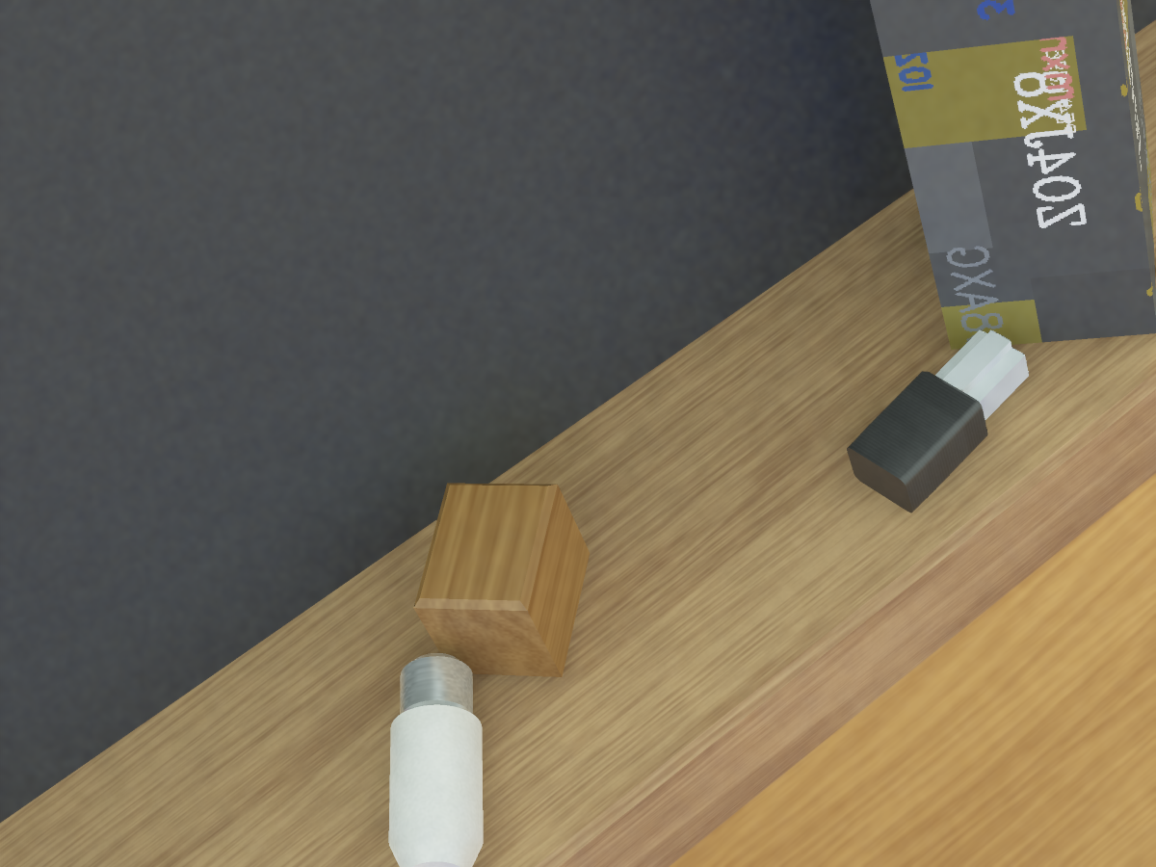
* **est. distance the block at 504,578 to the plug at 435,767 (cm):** 3.8
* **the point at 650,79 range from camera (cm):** 45.9
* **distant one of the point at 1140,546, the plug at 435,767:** point at 1140,546
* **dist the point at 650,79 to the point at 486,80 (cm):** 3.8
